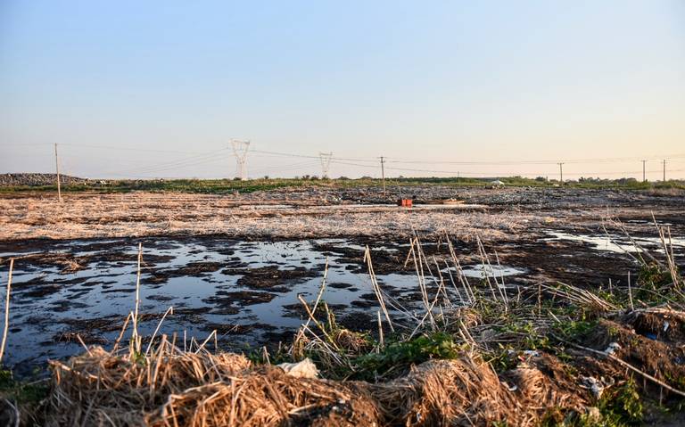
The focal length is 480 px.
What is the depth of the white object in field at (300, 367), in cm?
427.3
